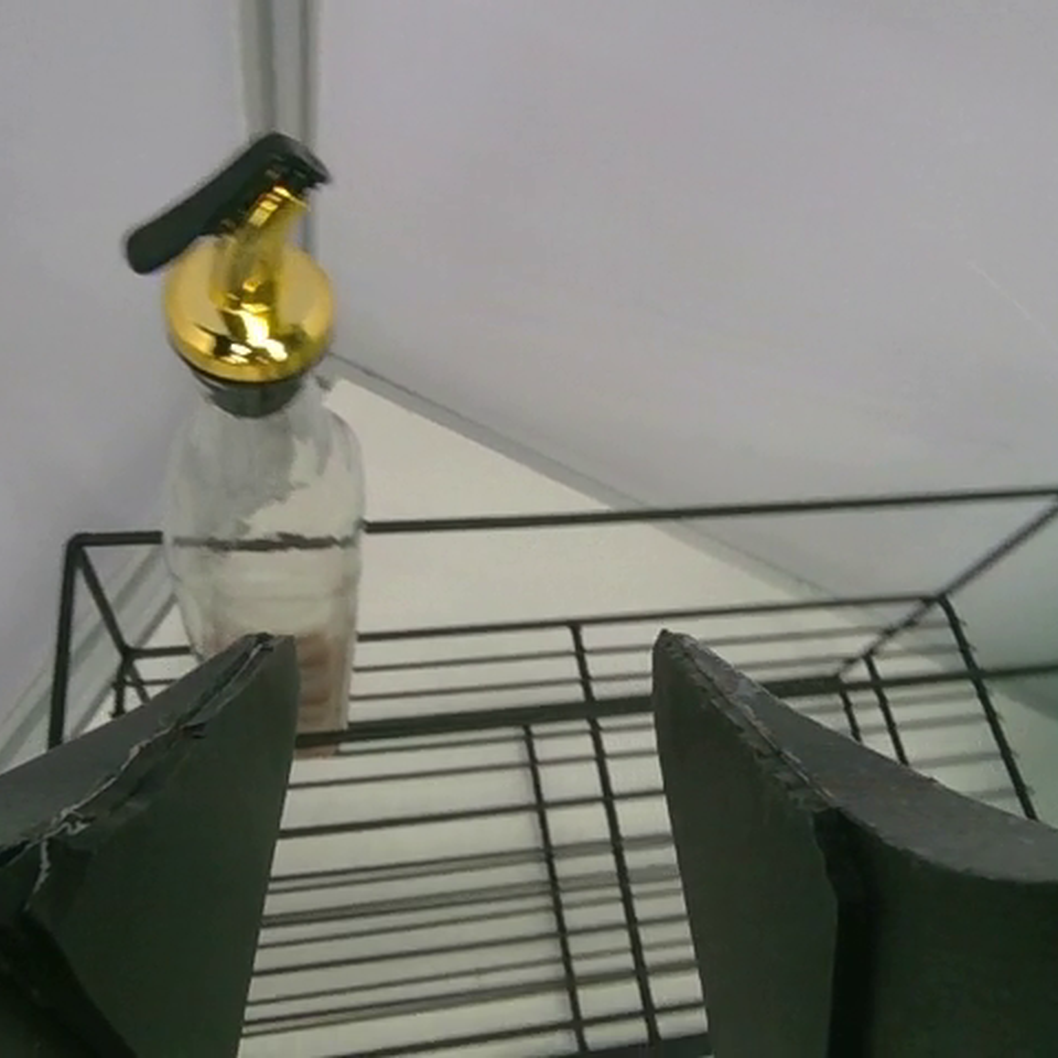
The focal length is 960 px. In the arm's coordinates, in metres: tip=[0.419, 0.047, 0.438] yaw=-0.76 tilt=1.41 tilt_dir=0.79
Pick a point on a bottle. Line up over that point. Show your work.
Bottle: at (265, 483)
Going straight down, the gripper lands at: (355, 965)
Error right in the image ≈ -0.043 m
Error up in the image ≈ 0.076 m
Image right, in the arm's axes = (cos(yaw), sin(yaw)) = (cos(-0.76), sin(-0.76)) = (0.725, -0.689)
Image up, in the arm's axes = (-sin(yaw), cos(yaw)) = (0.689, 0.725)
Move = error right × image right + error up × image up = -0.043 × (0.725, -0.689) + 0.076 × (0.689, 0.725) = (0.021, 0.085) m
New position = tip + move = (0.419, 0.047) + (0.021, 0.085) = (0.440, 0.132) m
Distance to move = √(0.021² + 0.085²) = 0.088 m
Lined up before moving (within 0.02 m)? 0.088 ≥ 0.02, so no
